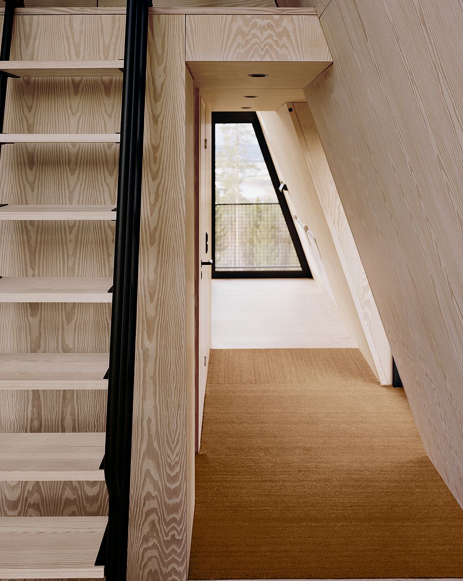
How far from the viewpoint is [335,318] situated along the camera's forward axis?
7.38m

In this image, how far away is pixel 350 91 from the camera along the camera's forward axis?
229cm

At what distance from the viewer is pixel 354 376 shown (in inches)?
205

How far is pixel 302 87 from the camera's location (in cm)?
298

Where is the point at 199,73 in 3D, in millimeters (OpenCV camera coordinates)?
(-136, -924, 2623)

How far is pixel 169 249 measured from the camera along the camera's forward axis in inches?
94.9

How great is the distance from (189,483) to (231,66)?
1.82 meters

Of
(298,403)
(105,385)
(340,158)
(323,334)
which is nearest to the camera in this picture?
(105,385)

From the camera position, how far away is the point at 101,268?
2.44 m

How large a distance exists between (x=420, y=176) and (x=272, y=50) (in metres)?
0.95

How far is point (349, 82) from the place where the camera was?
2.25 m

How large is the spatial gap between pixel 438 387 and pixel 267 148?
23.2 ft

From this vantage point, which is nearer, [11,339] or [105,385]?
[105,385]

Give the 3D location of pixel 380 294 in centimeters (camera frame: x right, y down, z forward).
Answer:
(76, 2, 306)

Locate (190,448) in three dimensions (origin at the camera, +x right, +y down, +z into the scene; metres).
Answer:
(-0.19, 0.72, 2.75)

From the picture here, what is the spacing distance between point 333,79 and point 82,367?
1488 mm

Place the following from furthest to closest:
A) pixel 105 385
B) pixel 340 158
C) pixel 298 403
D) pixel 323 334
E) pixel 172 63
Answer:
pixel 323 334, pixel 298 403, pixel 340 158, pixel 172 63, pixel 105 385

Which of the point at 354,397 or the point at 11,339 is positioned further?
the point at 354,397

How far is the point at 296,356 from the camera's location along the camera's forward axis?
5833mm

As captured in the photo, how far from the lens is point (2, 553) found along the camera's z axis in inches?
75.0

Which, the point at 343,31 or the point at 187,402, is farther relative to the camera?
the point at 187,402

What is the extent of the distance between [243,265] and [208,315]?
4.64 m

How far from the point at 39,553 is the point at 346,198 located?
84.0 inches
